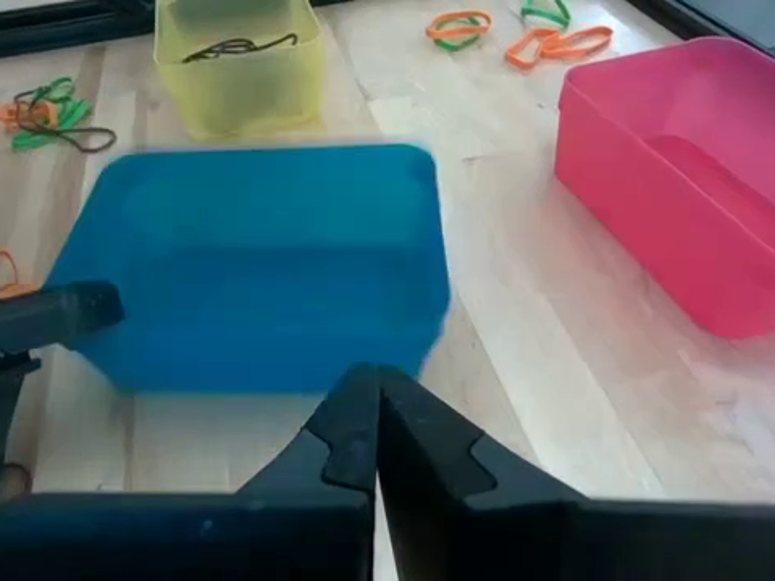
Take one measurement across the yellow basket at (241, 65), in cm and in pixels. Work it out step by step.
Physical size ≈ 12.3 cm
Edge pixels: (157, 71), (323, 71)
Size in the image = 323 - 157 = 166 px
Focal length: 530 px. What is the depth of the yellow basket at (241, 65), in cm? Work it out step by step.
Distance = focal length · physical size / size in the image = 530 · 12.3 / 166 = 39.3 cm
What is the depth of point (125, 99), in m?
0.480
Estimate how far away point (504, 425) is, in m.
0.254
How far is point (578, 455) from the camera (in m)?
0.242
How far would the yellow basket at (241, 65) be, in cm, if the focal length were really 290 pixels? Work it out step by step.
Distance = focal length · physical size / size in the image = 290 · 12.3 / 166 = 21.5 cm
